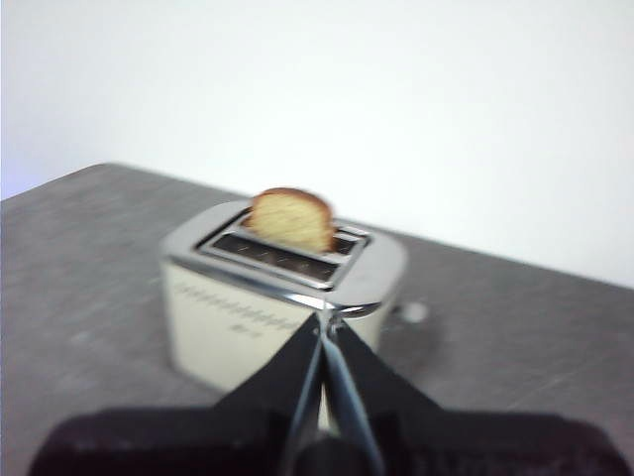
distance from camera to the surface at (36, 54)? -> It's roughly 1007 mm from the lens.
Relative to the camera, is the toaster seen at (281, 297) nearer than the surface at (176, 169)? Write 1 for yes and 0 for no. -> 1
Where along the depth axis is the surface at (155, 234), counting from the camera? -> It's about 819 mm away.
